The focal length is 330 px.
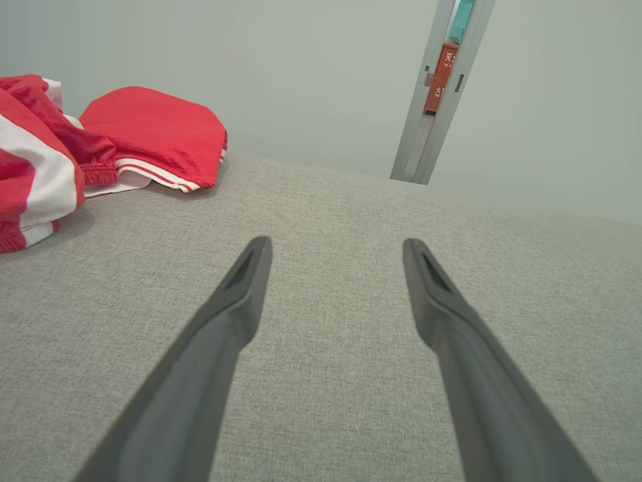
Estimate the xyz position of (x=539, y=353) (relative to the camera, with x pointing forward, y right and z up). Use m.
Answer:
(0.241, 0.164, -0.084)

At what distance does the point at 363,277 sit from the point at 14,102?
1.082 feet

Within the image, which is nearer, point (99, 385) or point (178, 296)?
point (99, 385)

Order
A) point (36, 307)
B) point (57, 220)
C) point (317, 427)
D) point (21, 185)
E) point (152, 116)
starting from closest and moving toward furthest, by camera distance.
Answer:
point (317, 427), point (36, 307), point (21, 185), point (57, 220), point (152, 116)

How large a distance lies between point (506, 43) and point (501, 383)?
0.77m

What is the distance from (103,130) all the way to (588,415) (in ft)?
1.59

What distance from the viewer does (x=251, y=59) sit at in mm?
652

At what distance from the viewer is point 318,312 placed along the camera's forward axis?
24.2 centimetres

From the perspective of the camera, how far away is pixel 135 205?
31.6 centimetres

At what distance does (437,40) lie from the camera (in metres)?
0.62

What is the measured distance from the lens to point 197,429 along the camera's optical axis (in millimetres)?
62

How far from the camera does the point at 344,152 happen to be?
759 mm

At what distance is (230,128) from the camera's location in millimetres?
732

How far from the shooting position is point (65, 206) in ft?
0.83

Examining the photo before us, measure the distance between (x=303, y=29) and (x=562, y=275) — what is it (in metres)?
0.60

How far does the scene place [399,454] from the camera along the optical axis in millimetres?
180

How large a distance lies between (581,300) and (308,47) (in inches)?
24.39

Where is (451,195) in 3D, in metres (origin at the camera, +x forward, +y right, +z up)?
(0.456, 0.184, 0.064)

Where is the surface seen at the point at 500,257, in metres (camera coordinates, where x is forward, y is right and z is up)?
(0.333, 0.186, -0.017)

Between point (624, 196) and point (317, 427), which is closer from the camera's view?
point (317, 427)

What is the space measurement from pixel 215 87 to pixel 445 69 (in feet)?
1.59

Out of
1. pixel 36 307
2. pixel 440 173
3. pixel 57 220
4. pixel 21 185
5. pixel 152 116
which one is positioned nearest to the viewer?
pixel 36 307

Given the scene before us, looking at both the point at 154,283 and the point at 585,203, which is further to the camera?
the point at 585,203
